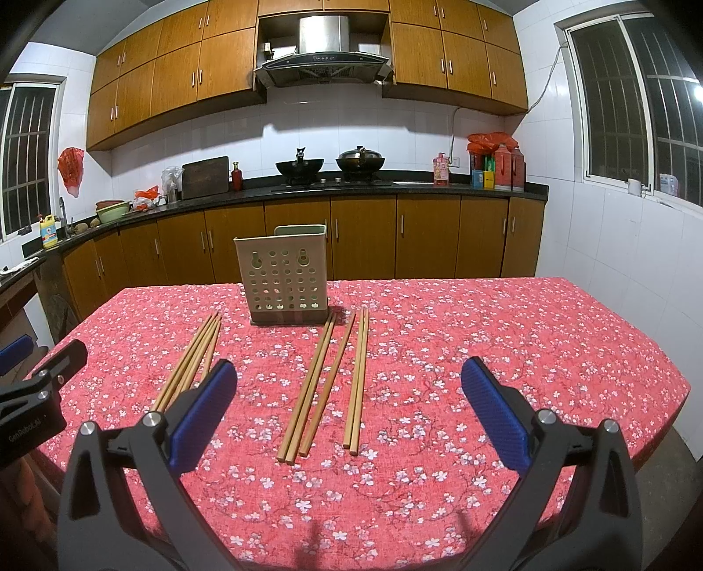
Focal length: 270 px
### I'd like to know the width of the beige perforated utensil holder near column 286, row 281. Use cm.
12.8

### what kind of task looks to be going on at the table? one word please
tidying

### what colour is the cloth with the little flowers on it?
it's a pinkish red with white flowers.

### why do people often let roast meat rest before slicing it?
resting helps the meat hold on to its juices when it's cut.

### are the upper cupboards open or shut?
the upper cupboards are all shut.

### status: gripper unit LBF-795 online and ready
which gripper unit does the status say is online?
the gripper unit online is LBF-795.

